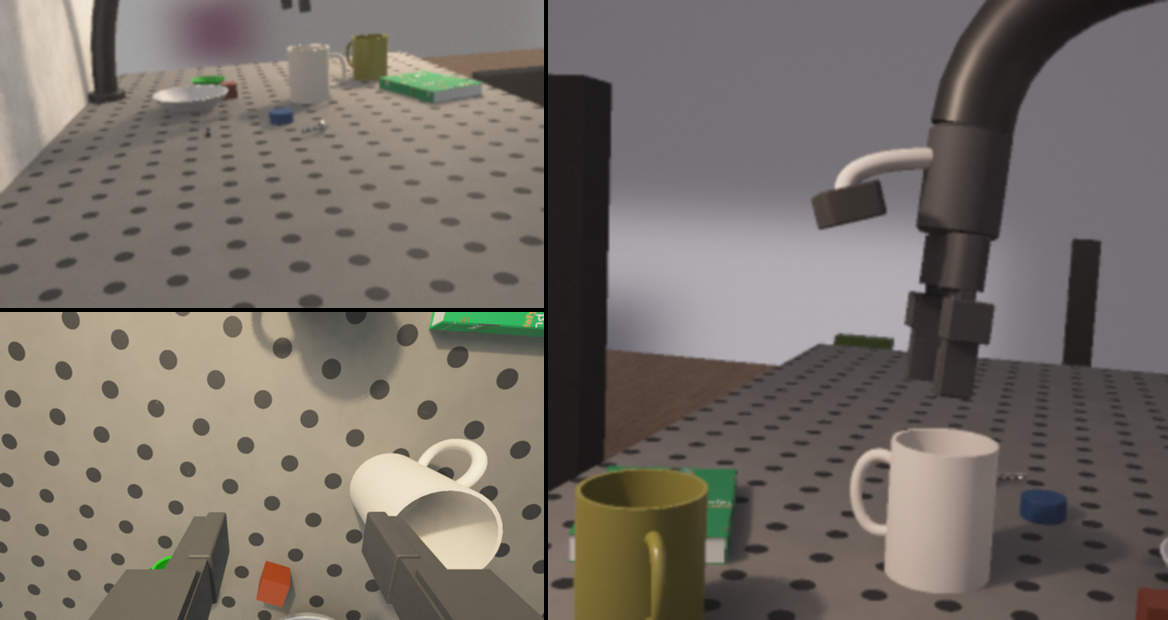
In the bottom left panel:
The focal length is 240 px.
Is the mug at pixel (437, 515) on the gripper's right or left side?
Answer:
Hmm, right.
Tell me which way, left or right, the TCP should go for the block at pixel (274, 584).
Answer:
I'd say left.
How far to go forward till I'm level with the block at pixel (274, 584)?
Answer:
Roughly 0.13 m ahead of the tips.
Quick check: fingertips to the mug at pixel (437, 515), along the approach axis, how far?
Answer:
0.12 m along the approach axis.
